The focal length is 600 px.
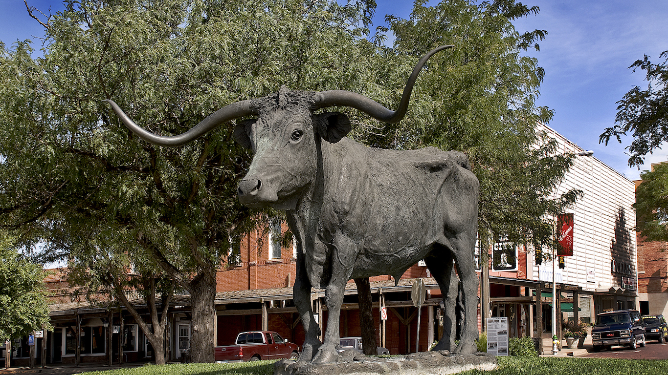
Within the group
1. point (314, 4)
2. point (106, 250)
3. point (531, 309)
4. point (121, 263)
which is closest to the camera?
point (314, 4)

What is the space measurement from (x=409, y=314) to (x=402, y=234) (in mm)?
23343

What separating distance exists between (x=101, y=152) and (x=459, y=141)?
312 inches

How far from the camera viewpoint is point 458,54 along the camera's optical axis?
14.6 meters

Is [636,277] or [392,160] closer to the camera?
[392,160]

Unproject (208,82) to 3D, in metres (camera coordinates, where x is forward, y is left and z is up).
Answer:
(11.03, 2.32, 1.94)

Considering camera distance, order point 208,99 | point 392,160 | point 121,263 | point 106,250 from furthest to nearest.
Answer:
point 121,263 > point 106,250 > point 208,99 > point 392,160

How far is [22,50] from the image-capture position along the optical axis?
11125 millimetres

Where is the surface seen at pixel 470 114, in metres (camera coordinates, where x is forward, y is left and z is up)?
(13.44, -3.06, 1.63)

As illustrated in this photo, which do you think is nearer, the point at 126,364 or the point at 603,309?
the point at 126,364

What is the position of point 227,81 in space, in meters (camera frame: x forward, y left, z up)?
(10.91, 1.95, 1.94)

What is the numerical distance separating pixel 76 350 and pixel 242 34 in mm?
32857

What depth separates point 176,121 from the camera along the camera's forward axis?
1112 cm

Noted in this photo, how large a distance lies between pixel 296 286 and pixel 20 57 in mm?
8345

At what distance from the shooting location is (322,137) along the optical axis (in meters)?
5.04

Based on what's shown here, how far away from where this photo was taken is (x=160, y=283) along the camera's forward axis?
2945 centimetres

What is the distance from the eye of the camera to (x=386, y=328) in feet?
95.9

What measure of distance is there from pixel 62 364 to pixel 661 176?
4059 cm

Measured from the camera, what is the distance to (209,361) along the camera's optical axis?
49.5 feet

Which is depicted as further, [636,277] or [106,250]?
[636,277]

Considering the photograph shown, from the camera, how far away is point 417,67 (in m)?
4.23

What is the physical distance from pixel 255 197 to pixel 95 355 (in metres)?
39.6

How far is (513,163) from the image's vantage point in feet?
50.9
